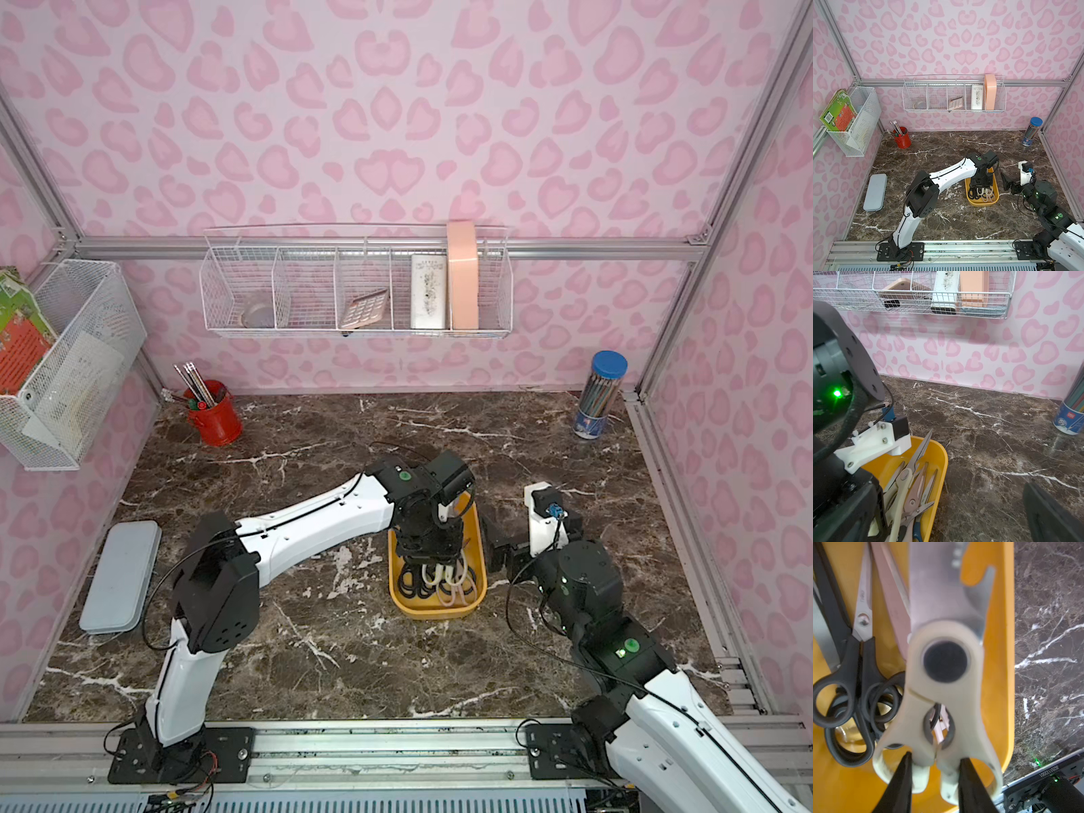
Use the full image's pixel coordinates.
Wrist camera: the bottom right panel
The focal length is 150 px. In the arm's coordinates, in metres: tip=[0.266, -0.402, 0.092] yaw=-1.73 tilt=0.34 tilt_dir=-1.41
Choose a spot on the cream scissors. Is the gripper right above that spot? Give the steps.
Cream scissors: pixel (918, 718)
Going straight down, the gripper lands at: (936, 762)
Offset right in the image ≈ -0.012 m
Offset up in the image ≈ 0.041 m
Image right, in the arm's axes = (cos(yaw), sin(yaw)) = (cos(-1.73), sin(-1.73)) = (-0.159, -0.987)
Image up, in the arm's axes = (-sin(yaw), cos(yaw)) = (0.987, -0.159)
Move = offset right × image right + offset up × image up = -0.012 × (-0.159, -0.987) + 0.041 × (0.987, -0.159) = (0.042, 0.005) m
Target = tip + move = (0.266, -0.402) + (0.042, 0.005) = (0.308, -0.397) m
Distance to move = √(0.042² + 0.005²) = 0.042 m
Lined up (within 0.02 m)? 0.042 ≥ 0.02, so no
